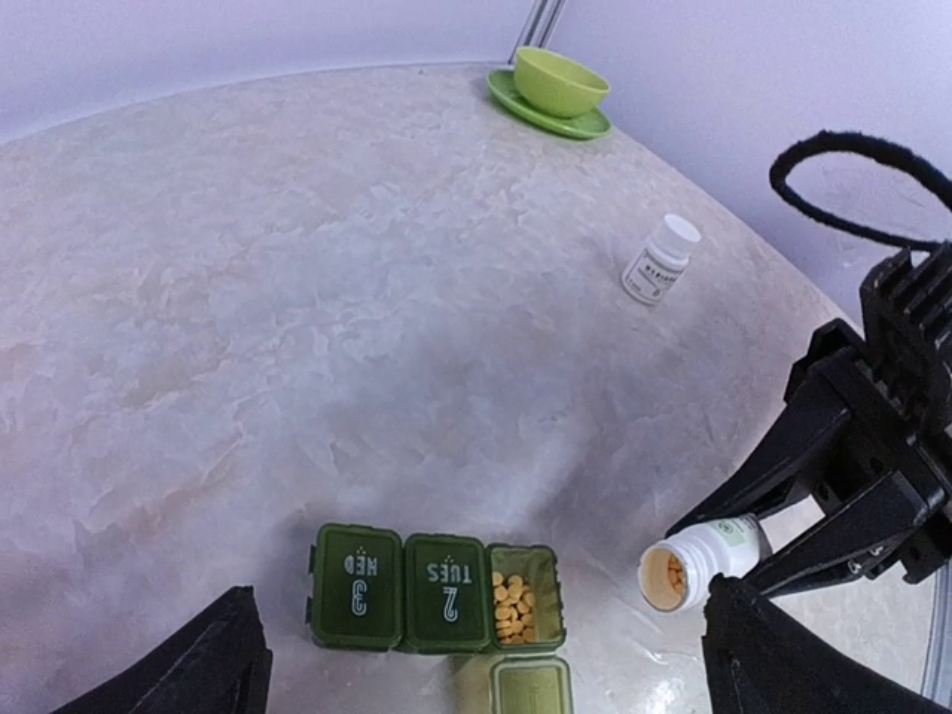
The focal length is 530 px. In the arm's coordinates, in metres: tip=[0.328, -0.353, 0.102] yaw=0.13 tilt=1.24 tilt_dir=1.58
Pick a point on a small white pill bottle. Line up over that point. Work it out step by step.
Small white pill bottle: at (679, 565)
Where the gripper would land: (399, 679)
Gap right in the image: about 0.069 m
Gap up in the image: about 0.023 m
Image right, in the arm's axes = (cos(yaw), sin(yaw)) = (cos(0.13), sin(0.13)) = (0.992, 0.130)
Image up, in the arm's axes = (-sin(yaw), cos(yaw)) = (-0.130, 0.992)
Move = gap right * image right + gap up * image up = 0.069 * (0.992, 0.130) + 0.023 * (-0.130, 0.992) = (0.065, 0.032) m
Goal = tip + move = (0.328, -0.353) + (0.065, 0.032) = (0.393, -0.321) m
Length of the move = sqrt(0.065^2 + 0.032^2) = 0.072 m
Lined up before moving (within 0.02 m)? 0.072 >= 0.02, so no
